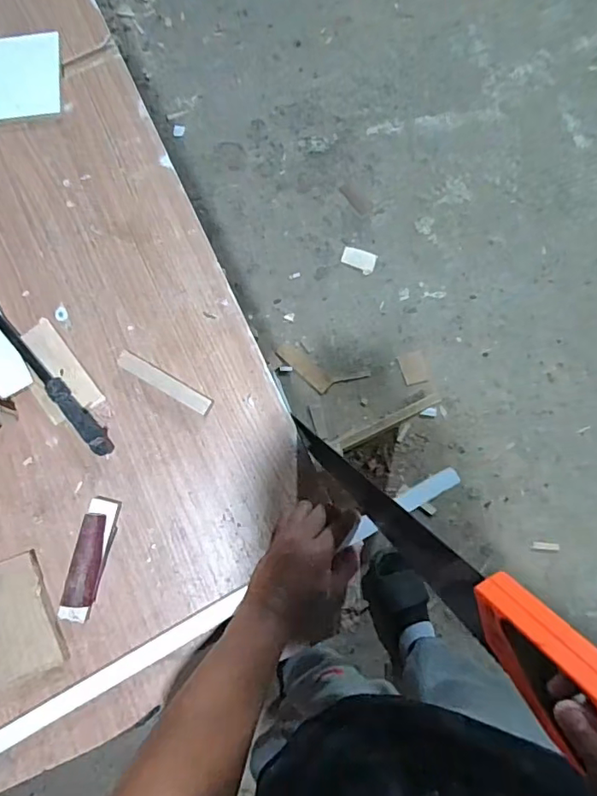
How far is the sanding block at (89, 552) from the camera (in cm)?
59.0
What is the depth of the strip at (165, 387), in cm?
62.8
